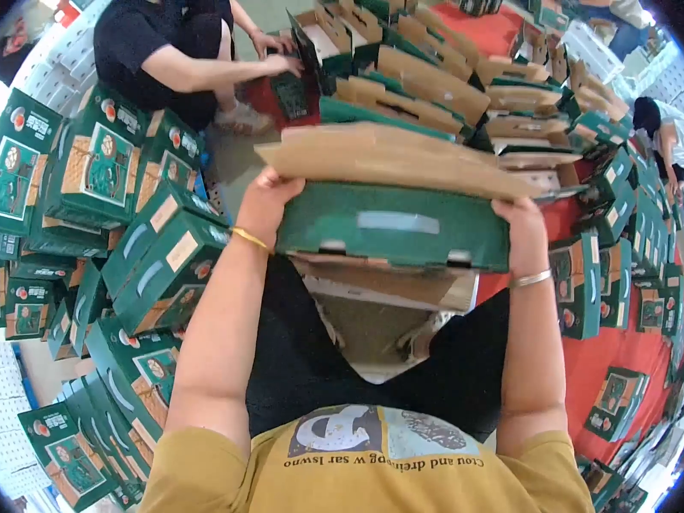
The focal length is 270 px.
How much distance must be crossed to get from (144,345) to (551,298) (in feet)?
2.596

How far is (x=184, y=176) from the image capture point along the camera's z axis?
2.154 feet

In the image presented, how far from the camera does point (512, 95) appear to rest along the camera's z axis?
20.88 inches

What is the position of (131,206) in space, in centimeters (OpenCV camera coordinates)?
(-49.4, -12.1, 46.9)

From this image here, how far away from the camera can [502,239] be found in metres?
0.311

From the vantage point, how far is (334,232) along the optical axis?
329 mm

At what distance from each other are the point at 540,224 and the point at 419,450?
0.297 metres

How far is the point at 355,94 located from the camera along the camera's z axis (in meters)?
0.567

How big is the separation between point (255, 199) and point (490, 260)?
0.311 metres

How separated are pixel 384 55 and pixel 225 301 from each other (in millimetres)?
708

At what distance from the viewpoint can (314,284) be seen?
1.794 ft

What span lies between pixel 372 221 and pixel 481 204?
0.156m

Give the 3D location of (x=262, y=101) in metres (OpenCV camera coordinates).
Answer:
(-0.275, -0.544, 0.780)

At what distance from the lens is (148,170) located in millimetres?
499

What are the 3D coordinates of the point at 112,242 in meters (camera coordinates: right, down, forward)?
(-0.570, -0.038, 0.474)

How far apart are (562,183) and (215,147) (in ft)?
3.831

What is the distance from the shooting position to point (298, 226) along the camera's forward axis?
0.337 m

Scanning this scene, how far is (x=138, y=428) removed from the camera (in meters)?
0.349
